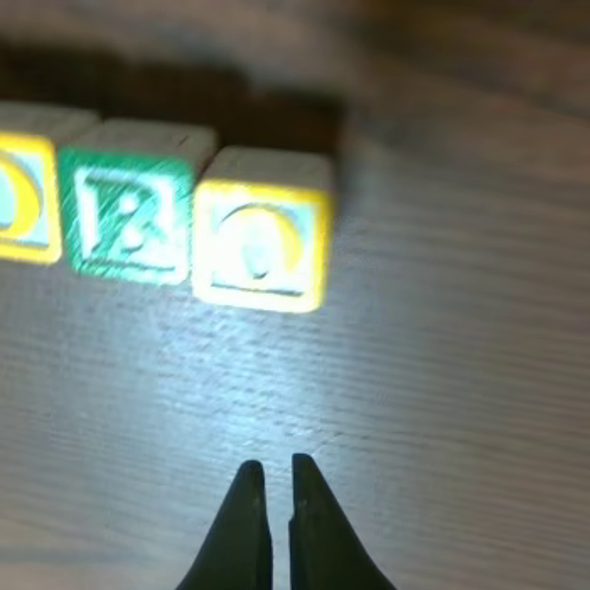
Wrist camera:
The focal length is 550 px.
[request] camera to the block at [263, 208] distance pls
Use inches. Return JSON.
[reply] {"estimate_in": 4.6}
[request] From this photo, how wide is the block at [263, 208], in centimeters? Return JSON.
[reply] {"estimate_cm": 3.0}
